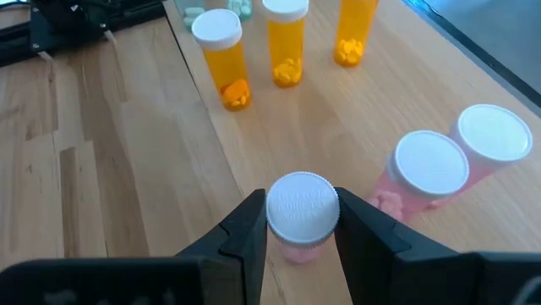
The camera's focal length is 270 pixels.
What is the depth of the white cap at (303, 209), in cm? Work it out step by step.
True size ≈ 2.6 cm
Opposite edges: (303, 172), (303, 246)
Apparent size = 246 - 172 = 74 px
Distance from the camera = focal length · true size / apparent size = 270 · 2.6 / 74 = 9.5 cm
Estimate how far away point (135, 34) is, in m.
0.471
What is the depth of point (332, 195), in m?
0.096
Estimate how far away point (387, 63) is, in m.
0.208
